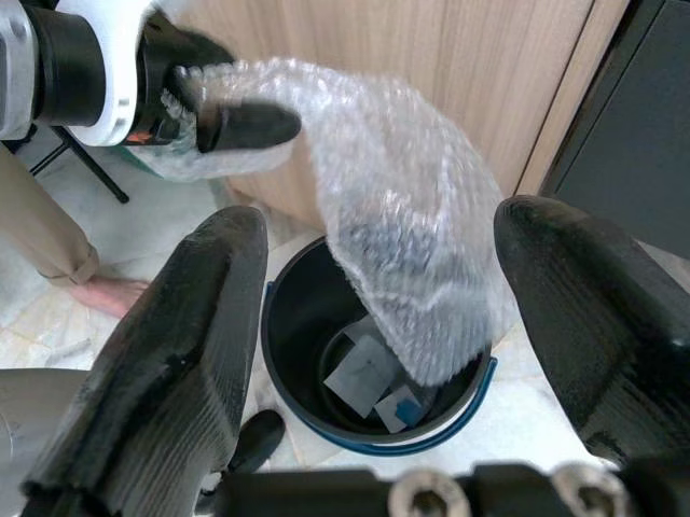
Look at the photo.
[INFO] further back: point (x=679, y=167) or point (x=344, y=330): Point (x=344, y=330)
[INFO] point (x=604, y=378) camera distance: 65 millimeters
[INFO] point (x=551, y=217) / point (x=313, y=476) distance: 60 millimeters
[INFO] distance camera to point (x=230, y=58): 225 millimeters
